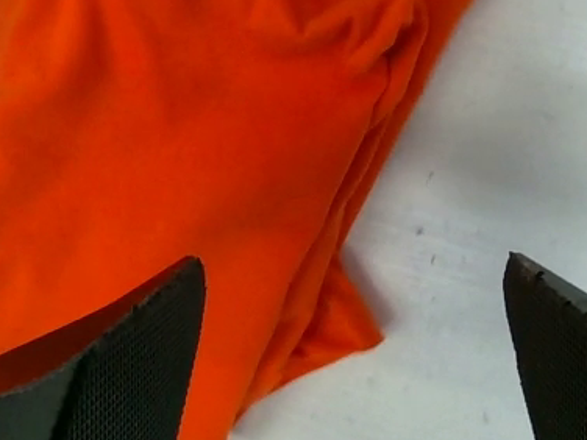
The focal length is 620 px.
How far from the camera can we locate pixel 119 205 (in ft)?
0.64

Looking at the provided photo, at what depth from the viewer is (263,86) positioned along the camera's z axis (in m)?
0.18

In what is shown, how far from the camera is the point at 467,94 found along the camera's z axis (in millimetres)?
191

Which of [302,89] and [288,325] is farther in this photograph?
[288,325]

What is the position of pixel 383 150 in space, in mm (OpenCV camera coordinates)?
(30, -23, 202)

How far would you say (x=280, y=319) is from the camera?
0.21 m

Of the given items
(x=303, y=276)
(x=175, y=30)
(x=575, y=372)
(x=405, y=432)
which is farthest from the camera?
(x=405, y=432)

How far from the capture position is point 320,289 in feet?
0.71

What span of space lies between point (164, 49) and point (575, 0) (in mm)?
122

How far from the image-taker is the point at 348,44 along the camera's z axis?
16.7cm

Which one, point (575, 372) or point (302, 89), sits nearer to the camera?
point (575, 372)

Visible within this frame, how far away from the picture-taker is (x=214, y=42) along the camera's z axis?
173mm

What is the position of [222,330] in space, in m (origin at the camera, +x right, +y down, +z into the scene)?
(-0.023, 0.036, 0.208)

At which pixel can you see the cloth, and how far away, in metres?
[113,106], 0.185 metres

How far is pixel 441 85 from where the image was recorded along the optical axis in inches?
7.60

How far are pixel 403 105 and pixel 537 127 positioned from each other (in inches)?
1.70

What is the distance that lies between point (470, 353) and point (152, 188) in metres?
0.12

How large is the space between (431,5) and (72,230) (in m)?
0.13
